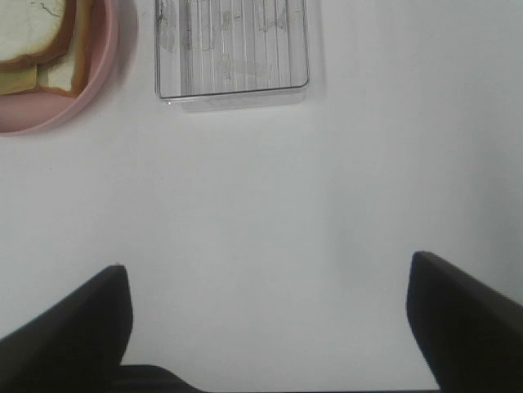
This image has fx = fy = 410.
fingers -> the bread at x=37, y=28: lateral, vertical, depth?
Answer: left by 0.190 m; up by 0.068 m; forward by 0.288 m
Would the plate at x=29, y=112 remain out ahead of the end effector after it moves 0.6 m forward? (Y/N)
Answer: N
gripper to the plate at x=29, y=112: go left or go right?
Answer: left
